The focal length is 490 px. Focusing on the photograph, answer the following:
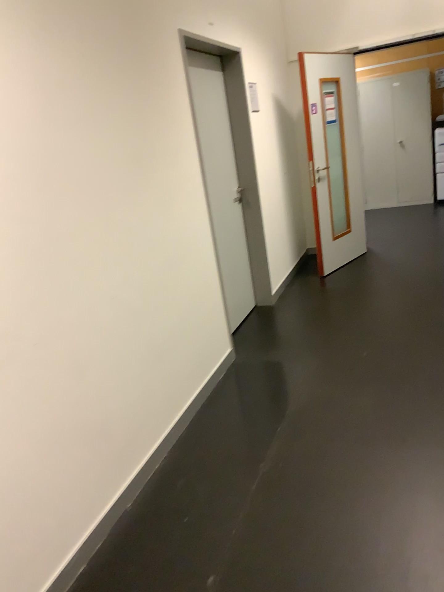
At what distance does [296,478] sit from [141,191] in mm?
1464

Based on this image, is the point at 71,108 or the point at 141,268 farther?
the point at 141,268

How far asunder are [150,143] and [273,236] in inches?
85.3

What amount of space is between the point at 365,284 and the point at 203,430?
2.44 m

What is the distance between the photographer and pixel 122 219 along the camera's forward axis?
2174mm

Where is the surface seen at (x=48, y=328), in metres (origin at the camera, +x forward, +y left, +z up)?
(1.71, 0.60, -0.14)

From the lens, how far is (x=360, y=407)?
8.24 ft

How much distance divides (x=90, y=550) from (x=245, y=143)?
3.06 m

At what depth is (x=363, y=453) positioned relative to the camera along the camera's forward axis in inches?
85.4

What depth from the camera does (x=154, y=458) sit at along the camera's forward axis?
2.32 metres

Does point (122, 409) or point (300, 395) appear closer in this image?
point (122, 409)

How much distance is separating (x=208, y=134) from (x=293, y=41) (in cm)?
209

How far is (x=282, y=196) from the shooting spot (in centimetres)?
476

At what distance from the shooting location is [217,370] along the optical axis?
3.12 metres

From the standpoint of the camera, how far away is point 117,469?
2084mm

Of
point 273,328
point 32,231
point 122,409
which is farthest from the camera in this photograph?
point 273,328

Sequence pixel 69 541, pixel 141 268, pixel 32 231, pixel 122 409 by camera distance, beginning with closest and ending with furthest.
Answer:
pixel 32 231 < pixel 69 541 < pixel 122 409 < pixel 141 268

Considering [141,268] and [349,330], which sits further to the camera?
[349,330]

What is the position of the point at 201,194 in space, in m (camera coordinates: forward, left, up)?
(3.00, 0.12, 0.58)

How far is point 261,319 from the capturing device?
157 inches

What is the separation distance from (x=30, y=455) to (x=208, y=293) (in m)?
1.64

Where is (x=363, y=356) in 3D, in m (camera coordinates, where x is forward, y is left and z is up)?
(3.06, -0.89, -0.42)

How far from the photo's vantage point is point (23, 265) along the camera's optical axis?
63.4 inches
